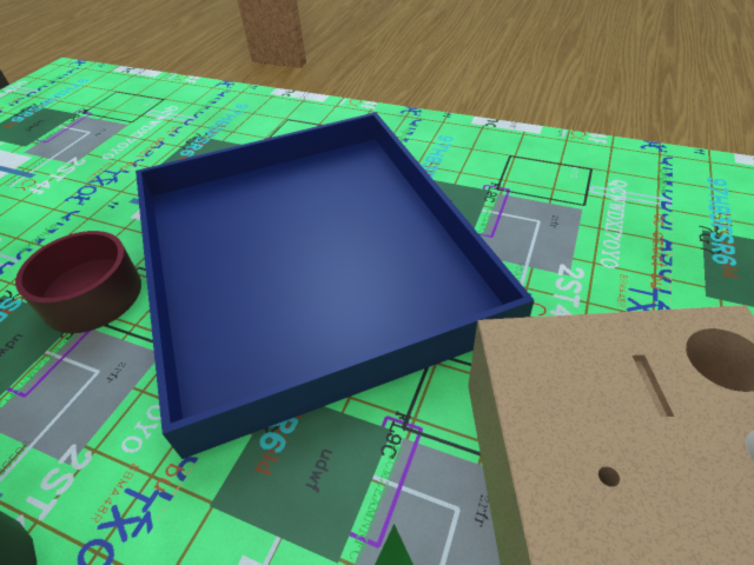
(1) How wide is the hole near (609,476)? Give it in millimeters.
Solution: 6 mm
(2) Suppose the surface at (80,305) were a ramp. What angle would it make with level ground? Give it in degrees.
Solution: 89 degrees
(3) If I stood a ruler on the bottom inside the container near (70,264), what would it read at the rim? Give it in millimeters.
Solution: 19 mm
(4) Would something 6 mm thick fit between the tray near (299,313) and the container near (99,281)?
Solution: Yes
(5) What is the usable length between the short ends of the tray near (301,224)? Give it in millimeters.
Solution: 188 mm
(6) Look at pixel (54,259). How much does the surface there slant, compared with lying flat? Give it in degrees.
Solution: 89 degrees
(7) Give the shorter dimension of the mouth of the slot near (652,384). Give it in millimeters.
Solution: 4 mm
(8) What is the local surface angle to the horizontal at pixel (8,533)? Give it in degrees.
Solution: 90 degrees
